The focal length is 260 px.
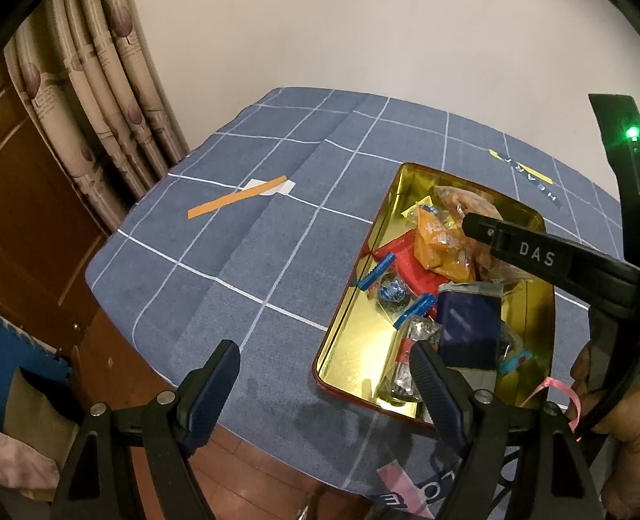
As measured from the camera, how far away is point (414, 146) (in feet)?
1.172

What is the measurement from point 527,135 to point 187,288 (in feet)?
2.091

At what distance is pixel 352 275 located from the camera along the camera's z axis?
18.7 centimetres

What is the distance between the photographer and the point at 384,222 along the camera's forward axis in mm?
248

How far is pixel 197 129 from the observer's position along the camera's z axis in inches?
30.52

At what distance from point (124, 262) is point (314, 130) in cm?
34.8

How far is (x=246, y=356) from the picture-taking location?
0.206 meters

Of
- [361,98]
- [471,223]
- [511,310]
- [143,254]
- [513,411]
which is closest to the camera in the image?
[513,411]

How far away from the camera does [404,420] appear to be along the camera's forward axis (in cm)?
13.4

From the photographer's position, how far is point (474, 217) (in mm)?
162

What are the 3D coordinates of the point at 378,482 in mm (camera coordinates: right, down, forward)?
(43, 165, 140)

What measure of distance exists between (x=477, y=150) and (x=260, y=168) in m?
0.348

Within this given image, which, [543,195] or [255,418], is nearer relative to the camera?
[255,418]

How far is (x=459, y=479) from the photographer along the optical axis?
0.038 metres

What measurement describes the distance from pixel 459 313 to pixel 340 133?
0.321 meters

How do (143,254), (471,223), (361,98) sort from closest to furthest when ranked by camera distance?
1. (471,223)
2. (143,254)
3. (361,98)

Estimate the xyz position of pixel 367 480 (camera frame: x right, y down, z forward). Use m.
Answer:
(0.035, 0.164, 0.142)

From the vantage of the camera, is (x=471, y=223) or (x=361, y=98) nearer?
(x=471, y=223)

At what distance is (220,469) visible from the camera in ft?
1.752

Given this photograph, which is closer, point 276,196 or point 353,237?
point 353,237

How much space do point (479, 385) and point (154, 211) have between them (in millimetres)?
428

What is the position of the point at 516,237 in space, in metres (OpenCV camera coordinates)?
(0.088, -0.011, 0.094)

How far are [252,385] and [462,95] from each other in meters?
0.574
